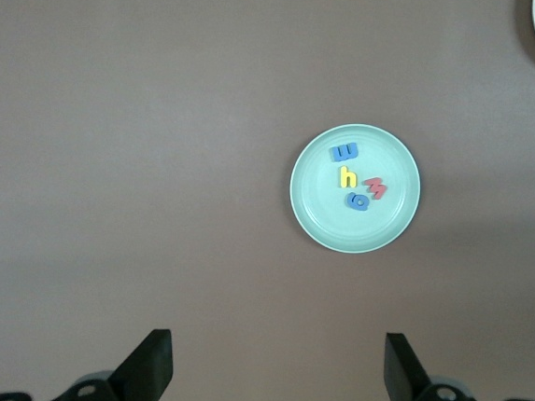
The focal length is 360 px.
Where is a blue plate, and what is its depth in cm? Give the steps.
Position in the image: (358, 216)
Endpoints: (309, 234), (401, 142)
Size in the image = sqrt((401 - 309)^2 + (234 - 142)^2) = 130 px
Real size: about 19.8 cm
Depth = focal length * real size / size in the image = 360 * 19.8 / 130 = 54.8 cm
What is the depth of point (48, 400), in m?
0.670
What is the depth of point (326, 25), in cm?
54.4
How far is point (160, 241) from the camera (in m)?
0.611
